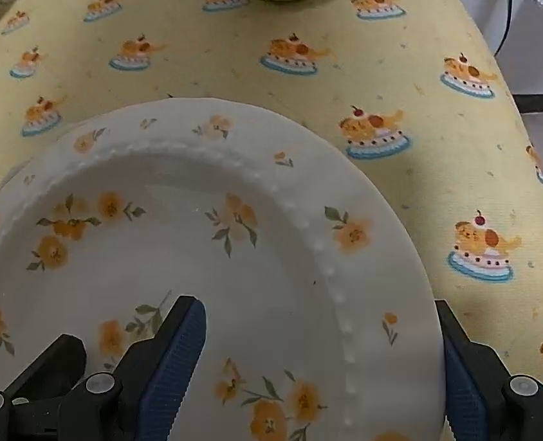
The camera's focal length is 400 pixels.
> Report the point-to-point distance between the spot at pixel 326,11 and the spot at pixel 331,54. [centimeters]
5
> depth of the spot at pixel 331,54
[centimeters]
24
> Which object has the greater depth, the spot at pixel 262,29 or the spot at pixel 239,341?
spot at pixel 262,29
> Compute the norm of the vector from the spot at pixel 262,29 to the spot at pixel 55,27. [centimeters]
20
